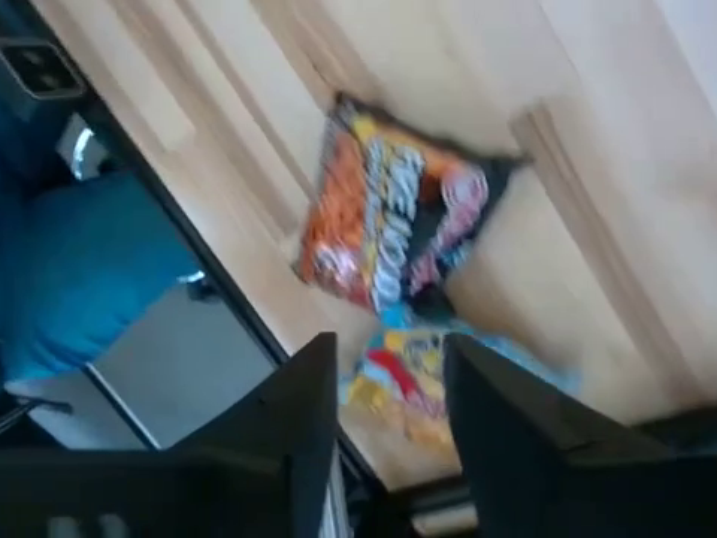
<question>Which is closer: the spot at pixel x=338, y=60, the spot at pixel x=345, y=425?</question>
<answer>The spot at pixel x=338, y=60.</answer>
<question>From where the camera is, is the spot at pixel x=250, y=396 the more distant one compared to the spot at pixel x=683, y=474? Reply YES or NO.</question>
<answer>YES.</answer>
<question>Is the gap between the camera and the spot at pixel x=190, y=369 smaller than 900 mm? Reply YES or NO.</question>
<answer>NO.</answer>
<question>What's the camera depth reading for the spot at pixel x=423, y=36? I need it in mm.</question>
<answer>271 mm.</answer>
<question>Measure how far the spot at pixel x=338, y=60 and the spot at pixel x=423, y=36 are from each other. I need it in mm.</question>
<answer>52 mm.</answer>
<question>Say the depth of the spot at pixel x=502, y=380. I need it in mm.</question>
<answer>81 mm.</answer>
